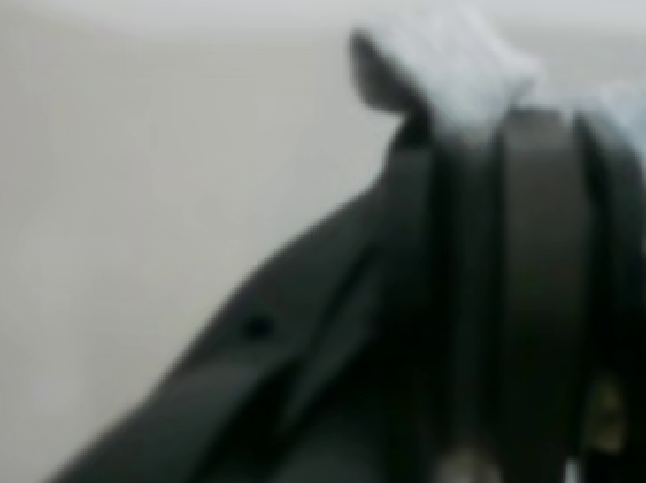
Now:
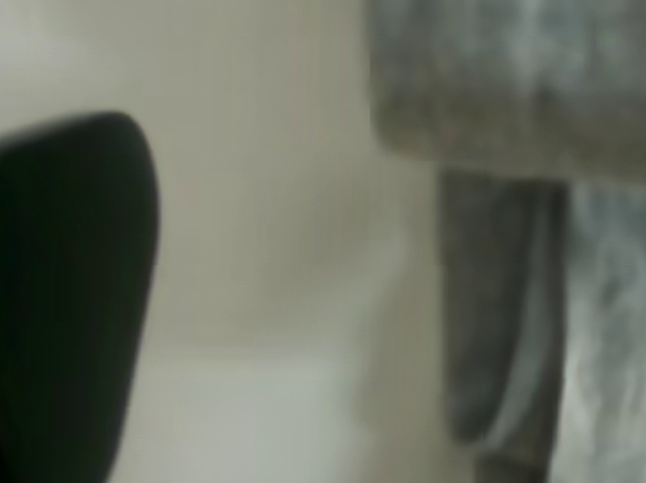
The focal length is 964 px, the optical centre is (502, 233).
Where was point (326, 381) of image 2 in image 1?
out of view
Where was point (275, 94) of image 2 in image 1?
out of view
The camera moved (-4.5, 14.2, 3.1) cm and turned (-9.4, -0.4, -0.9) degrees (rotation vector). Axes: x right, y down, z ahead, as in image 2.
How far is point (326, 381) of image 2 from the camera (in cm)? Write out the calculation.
Same point in image 1: out of view, so can't triangulate
Depth by eye ~ 15.0 cm
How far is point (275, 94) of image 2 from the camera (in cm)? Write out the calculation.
Same point in image 1: out of view, so can't triangulate
Depth by eye ~ 14.5 cm
